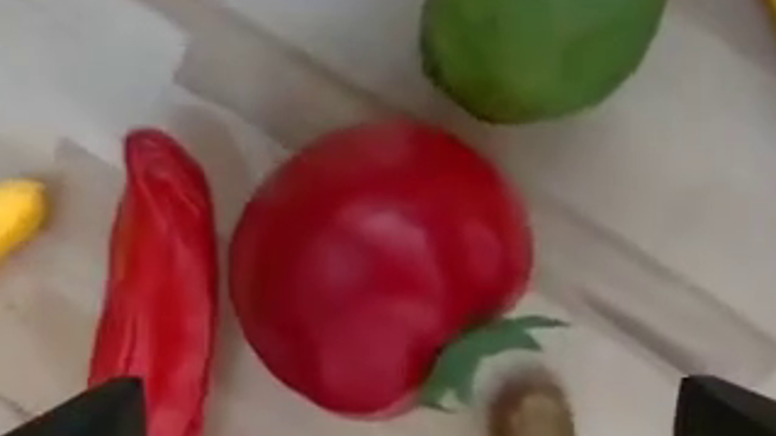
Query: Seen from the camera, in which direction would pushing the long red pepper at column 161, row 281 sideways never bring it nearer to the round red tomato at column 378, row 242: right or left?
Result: left
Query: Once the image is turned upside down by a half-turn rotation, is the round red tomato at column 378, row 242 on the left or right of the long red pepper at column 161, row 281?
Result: left
